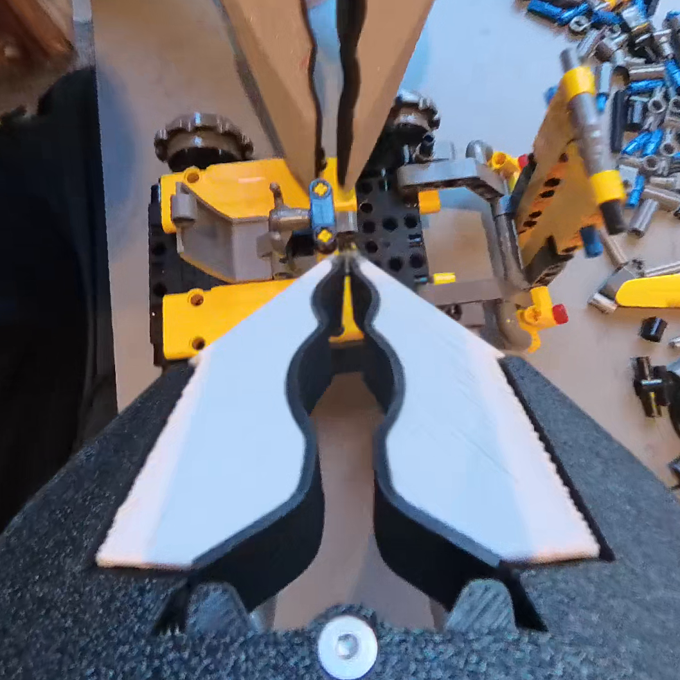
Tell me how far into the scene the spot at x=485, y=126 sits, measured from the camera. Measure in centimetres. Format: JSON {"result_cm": 23.5}
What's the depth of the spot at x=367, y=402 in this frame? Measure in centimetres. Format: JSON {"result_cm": 21.2}
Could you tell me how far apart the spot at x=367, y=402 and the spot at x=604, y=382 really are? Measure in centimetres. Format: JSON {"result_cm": 9.6}
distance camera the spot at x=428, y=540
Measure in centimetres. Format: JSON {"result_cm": 6.9}
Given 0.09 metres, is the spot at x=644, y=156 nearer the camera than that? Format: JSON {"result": false}
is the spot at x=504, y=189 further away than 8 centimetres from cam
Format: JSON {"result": true}
